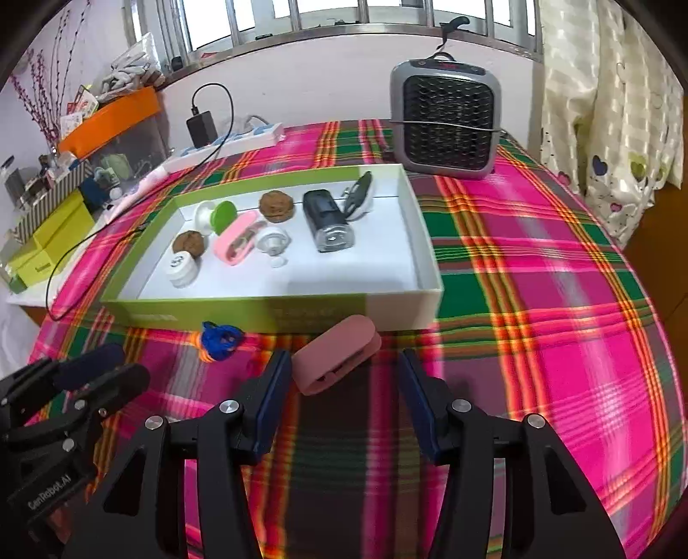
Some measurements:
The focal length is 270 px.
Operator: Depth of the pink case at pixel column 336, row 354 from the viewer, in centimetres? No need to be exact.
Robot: It's 12 cm away.
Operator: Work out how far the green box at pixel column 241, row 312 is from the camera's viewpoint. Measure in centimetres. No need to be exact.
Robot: It's roughly 14 cm from the lens.
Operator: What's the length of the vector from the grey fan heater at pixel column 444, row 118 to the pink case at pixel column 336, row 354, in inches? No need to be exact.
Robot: Just about 9 in.
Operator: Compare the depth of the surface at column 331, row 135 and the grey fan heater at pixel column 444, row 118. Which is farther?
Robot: The surface at column 331, row 135 is more distant.
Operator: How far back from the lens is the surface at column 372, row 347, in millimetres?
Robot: The camera is 121 mm from the surface at column 372, row 347.
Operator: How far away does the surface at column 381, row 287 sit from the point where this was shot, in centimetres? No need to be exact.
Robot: The camera is 17 cm from the surface at column 381, row 287.
